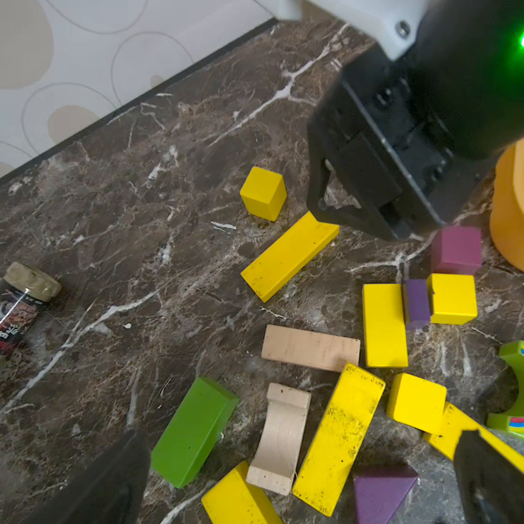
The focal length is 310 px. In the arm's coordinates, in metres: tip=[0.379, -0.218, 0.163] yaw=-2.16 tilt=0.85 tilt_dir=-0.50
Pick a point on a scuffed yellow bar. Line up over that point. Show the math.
Scuffed yellow bar: pixel (337, 438)
Spot straight below the gripper: (321, 421)
Gap right in the picture ~ 0.010 m
Gap up in the picture ~ -0.010 m
Picture right, in the arm's axes = (cos(yaw), sin(yaw)) = (cos(-2.16), sin(-2.16)) = (-0.556, -0.831)
Picture up, in the arm's axes = (-sin(yaw), cos(yaw)) = (0.831, -0.556)
Move = gap right * picture right + gap up * picture up = 0.010 * (-0.556, -0.831) + (-0.010) * (0.831, -0.556) = (-0.014, -0.003) m
Target = tip + move = (0.379, -0.218) + (-0.014, -0.003) = (0.365, -0.221) m
Length of the move = sqrt((-0.014)**2 + (-0.003)**2) = 0.014 m
Lined up to begin with (within 0.02 m)? 0.014 < 0.02, so yes
